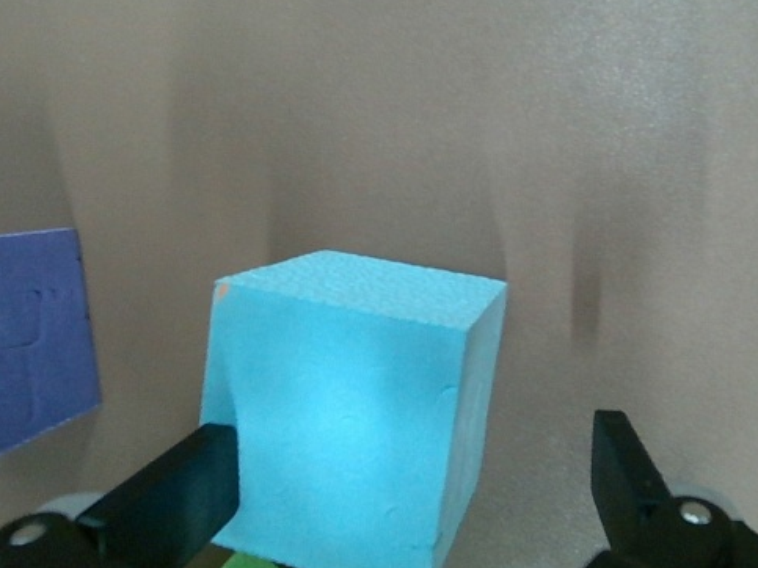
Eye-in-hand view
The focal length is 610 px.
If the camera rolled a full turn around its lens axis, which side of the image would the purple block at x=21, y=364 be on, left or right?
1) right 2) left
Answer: 2) left
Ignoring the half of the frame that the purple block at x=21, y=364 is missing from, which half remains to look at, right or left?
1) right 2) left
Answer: 2) left
